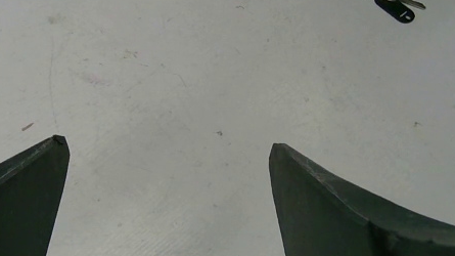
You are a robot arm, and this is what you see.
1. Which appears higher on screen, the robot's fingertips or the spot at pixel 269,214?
The robot's fingertips.
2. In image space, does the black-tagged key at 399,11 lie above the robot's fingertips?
Yes.
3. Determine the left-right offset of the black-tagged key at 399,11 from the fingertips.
Right by 24.4cm.
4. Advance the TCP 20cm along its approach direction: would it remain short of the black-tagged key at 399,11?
Yes.
